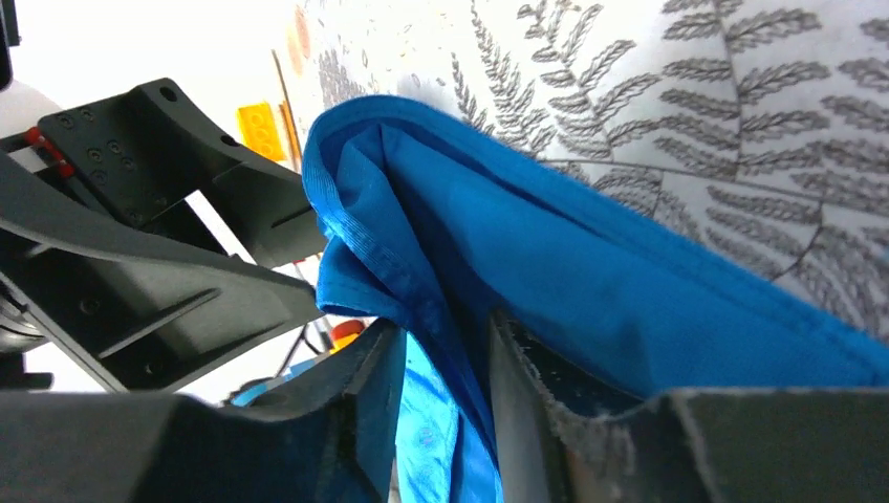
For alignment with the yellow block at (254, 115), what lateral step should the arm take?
20.6 cm left to line up with the yellow block at (254, 115).
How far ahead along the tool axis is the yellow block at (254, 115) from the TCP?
Looks like 34.0 cm.
